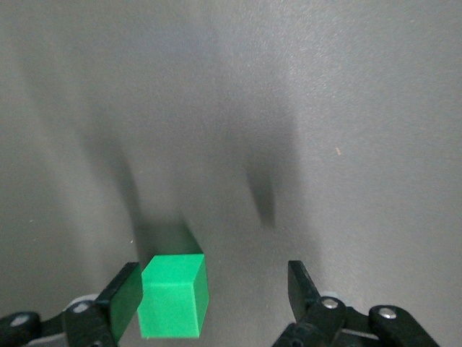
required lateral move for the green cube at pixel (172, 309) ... left
